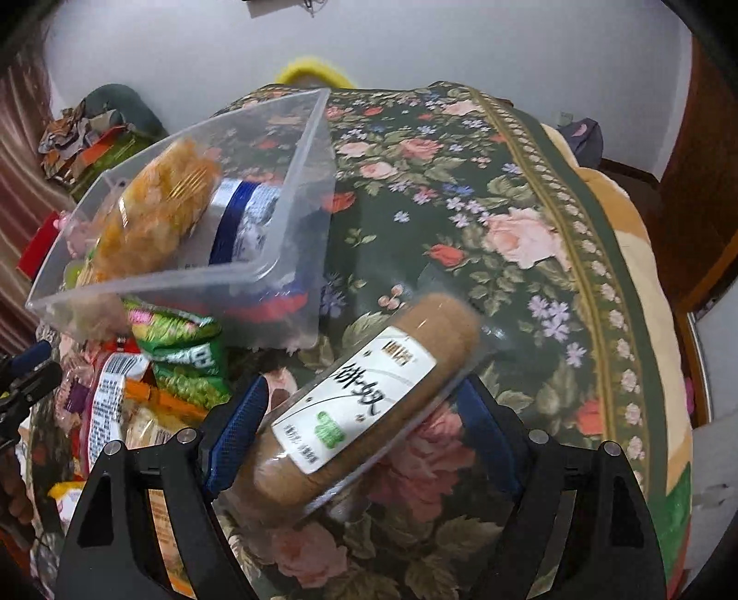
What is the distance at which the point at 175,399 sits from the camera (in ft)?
0.348

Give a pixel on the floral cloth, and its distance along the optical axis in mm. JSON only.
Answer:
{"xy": [508, 185], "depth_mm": 193}

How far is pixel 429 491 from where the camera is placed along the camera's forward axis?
0.096 metres

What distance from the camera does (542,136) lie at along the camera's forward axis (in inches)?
8.99

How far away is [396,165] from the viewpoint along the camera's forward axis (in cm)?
23.9

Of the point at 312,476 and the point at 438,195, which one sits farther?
the point at 438,195

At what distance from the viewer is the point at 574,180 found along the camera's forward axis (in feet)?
0.600

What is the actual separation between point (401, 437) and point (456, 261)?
103mm

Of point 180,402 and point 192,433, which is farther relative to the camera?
point 180,402

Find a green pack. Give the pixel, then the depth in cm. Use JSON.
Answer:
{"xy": [185, 351], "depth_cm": 9.9}

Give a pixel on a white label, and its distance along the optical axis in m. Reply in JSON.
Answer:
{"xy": [365, 393], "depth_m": 0.092}

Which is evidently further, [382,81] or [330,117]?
[382,81]

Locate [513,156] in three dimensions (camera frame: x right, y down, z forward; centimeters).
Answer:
(14.6, -14.3, 21.7)

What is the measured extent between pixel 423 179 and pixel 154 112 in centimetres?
170.9

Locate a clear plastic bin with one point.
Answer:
(286,194)

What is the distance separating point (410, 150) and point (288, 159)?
13.1 centimetres

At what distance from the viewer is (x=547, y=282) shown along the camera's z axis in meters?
0.137

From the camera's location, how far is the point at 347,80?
0.967 metres

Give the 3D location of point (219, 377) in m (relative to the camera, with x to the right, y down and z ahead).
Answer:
(-0.060, 0.030, 0.109)

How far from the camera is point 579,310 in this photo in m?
0.123

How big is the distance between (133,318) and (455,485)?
0.511 ft
